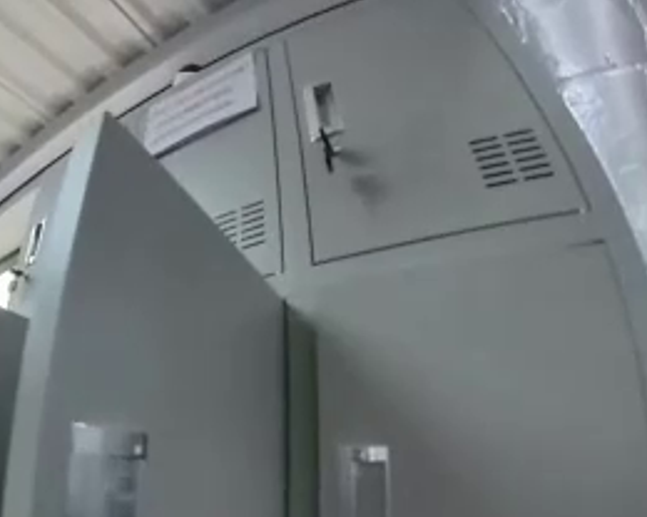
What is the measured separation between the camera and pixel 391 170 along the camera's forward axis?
411 millimetres

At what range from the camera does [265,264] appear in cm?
40.2

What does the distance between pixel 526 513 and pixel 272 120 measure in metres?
0.504

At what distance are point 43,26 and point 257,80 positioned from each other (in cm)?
151.0

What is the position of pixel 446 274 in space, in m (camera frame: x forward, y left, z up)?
(0.338, -0.107, -0.012)

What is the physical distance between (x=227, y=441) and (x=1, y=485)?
29.5cm

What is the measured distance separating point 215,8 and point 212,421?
5.872 feet

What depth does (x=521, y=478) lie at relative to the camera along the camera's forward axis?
0.802 ft

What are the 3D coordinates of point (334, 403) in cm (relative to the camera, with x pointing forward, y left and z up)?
(30.8, -1.3, -12.2)

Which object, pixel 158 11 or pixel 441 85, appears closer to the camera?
pixel 441 85

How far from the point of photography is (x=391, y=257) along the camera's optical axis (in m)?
0.363

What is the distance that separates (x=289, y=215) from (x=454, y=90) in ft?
0.770

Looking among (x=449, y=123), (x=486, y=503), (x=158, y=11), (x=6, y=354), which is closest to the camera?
(x=486, y=503)

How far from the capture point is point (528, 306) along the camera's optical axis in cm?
30.6

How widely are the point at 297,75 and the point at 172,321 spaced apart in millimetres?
467

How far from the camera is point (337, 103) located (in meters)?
0.485

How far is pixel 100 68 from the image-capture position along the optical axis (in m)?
1.563

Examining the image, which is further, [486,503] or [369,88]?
[369,88]

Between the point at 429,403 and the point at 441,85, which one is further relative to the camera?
the point at 441,85

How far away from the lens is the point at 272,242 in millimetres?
414

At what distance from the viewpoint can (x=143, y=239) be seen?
166mm

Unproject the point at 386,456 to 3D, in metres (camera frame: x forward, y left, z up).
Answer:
(0.276, -0.057, -0.151)

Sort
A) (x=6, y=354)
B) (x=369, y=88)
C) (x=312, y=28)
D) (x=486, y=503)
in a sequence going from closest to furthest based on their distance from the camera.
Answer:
(x=486, y=503)
(x=6, y=354)
(x=369, y=88)
(x=312, y=28)
